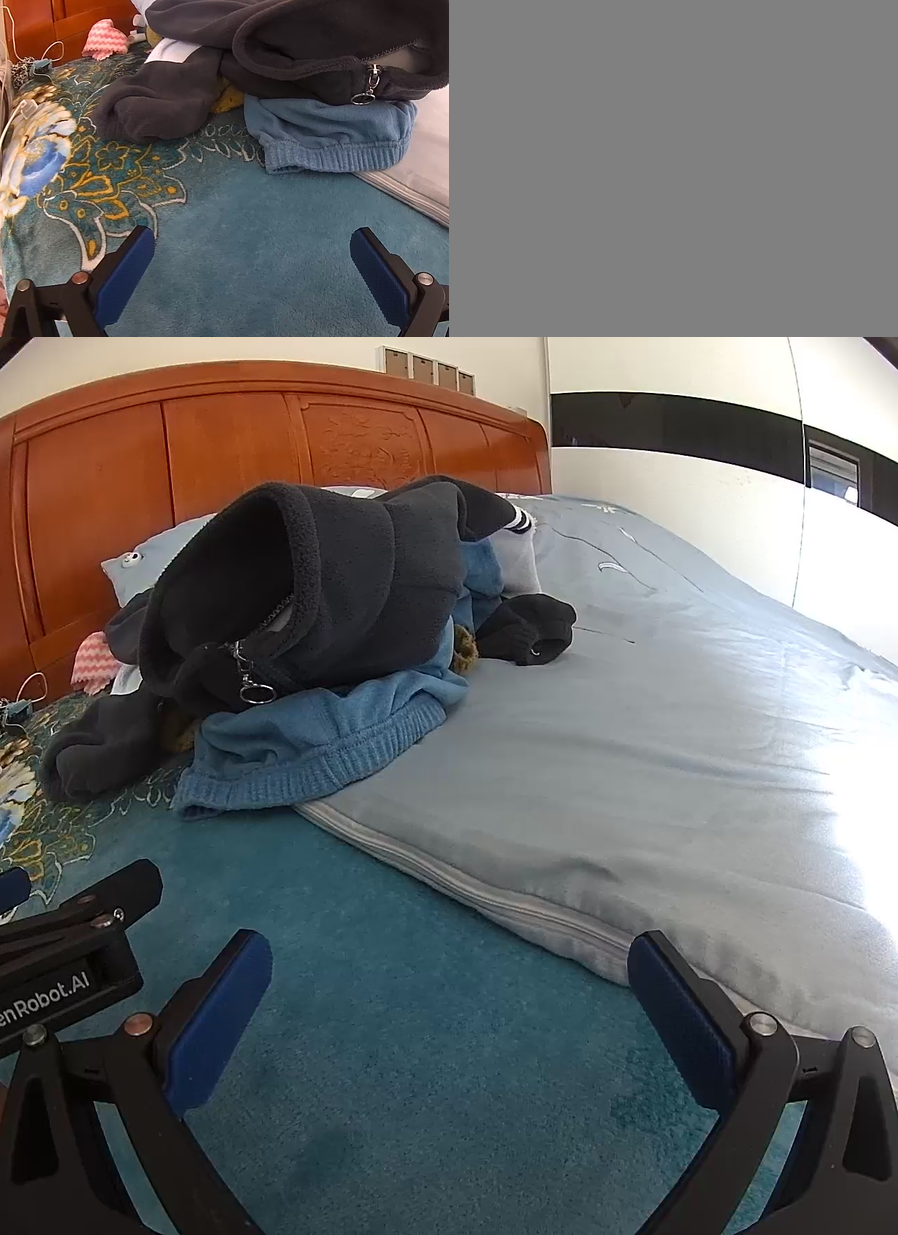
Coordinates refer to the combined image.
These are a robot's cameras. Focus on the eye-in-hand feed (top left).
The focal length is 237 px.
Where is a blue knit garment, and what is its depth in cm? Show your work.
Location: (331, 133)
Endpoints: (328, 172), (330, 105)
Apparent span = sqrt((330 - 328)^2 + (172 - 105)^2) = 67 px
Real span ≈ 5.3 cm
Depth = focal length * real span / apparent span = 237 * 5.3 / 67 = 18.7 cm
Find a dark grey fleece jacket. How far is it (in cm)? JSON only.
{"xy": [323, 37], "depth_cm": 14.1}
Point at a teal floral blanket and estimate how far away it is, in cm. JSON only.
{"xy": [208, 233], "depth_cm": 14.4}
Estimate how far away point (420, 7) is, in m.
0.098
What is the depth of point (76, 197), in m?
0.149
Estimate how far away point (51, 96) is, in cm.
26.3
